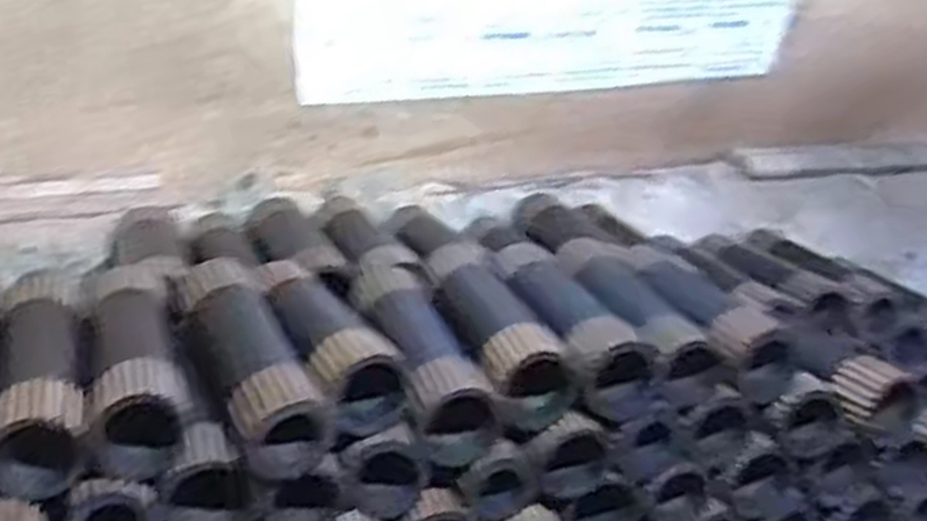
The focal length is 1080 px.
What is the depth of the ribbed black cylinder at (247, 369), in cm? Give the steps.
Opposite edges: (203, 262), (306, 472)
Real size ≈ 15.0 cm
Size in the image = √((306 - 203)² + (472 - 262)²) = 234 px
Distance from the camera = focal length · real size / size in the image = 1080 · 15.0 / 234 = 69.2 cm
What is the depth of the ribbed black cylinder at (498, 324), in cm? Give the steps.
Opposite edges: (447, 243), (548, 424)
Real size ≈ 14.9 cm
Size in the image = √((548 - 447)² + (424 - 243)²) = 207 px
Distance from the camera = focal length · real size / size in the image = 1080 · 14.9 / 207 = 77.7 cm
